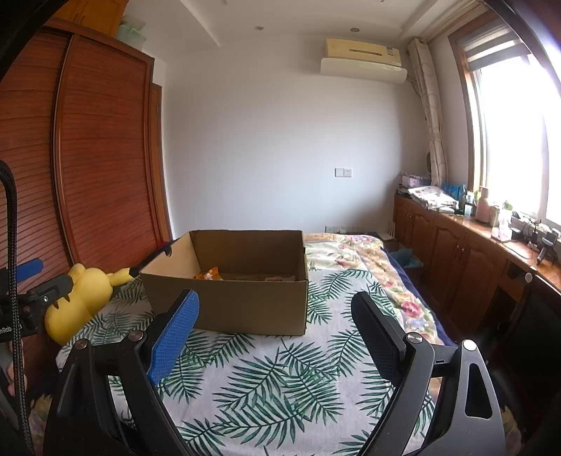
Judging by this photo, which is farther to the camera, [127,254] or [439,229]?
[439,229]

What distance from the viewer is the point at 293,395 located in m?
0.242

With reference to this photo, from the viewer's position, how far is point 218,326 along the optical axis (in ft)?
1.199

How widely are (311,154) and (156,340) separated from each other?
7.074ft

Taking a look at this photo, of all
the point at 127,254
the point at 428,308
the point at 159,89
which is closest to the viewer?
the point at 428,308

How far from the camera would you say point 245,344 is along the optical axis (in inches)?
13.56

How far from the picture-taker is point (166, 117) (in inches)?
77.75

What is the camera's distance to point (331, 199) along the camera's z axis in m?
2.153

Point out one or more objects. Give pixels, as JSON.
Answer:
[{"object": "box", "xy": [231, 281]}]

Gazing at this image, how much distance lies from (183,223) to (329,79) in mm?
2274

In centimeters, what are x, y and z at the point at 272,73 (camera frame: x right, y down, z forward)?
(-2.6, -162.4, 175.5)

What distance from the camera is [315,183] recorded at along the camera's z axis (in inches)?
83.22

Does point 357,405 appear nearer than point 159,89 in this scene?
Yes

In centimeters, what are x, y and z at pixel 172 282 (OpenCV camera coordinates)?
(-17.5, 8.5, 33.5)

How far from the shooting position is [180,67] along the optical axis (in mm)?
1764

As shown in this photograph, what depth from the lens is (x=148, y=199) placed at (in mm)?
1232

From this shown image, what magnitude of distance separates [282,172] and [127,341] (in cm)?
214.9

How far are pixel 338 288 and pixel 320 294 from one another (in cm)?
4.8
